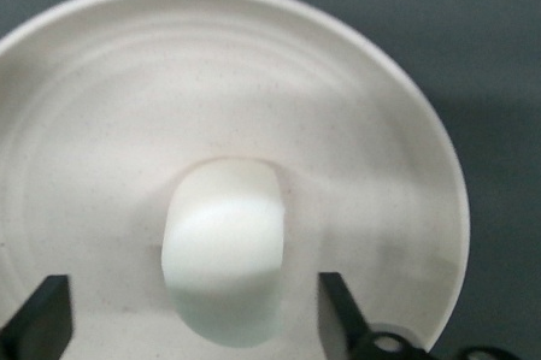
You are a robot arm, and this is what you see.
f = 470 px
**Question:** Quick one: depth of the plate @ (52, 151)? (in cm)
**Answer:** 17.9

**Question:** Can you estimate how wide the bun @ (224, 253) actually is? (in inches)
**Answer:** 1.6

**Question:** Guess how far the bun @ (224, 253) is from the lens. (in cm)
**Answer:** 15.1

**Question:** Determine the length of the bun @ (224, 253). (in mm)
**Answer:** 66

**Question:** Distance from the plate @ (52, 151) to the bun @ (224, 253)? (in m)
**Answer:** 0.079

